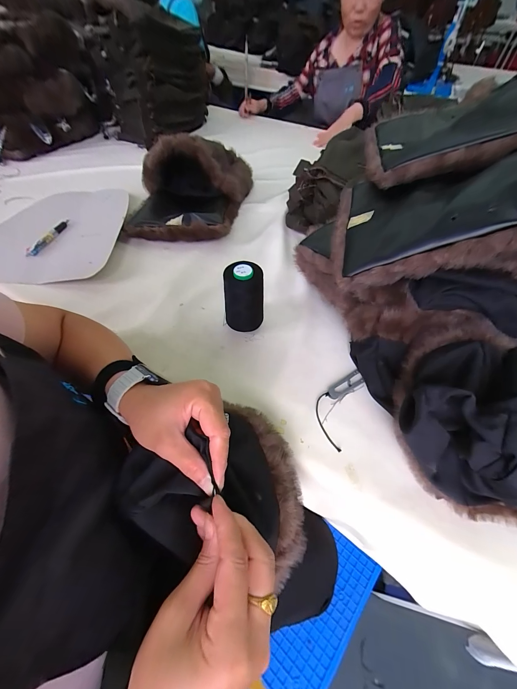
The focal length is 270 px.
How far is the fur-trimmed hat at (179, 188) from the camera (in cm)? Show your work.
Endpoints: (124, 236), (250, 167)
True size ~ 33.3 cm
Size in pixels = sqrt((250 - 124)**2 + (236 - 167)**2) = 144 px
Distance from the camera = focal length * true size / size in pixels = 270 * 33.3 / 144 = 62.4 cm
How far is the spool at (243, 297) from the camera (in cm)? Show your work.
Endpoints: (242, 261), (244, 332)
True size ~ 11.5 cm
Size in pixels = sqrt((244 - 242)**2 + (332 - 261)**2) = 71 px
Distance from the camera = focal length * true size / size in pixels = 270 * 11.5 / 71 = 43.7 cm
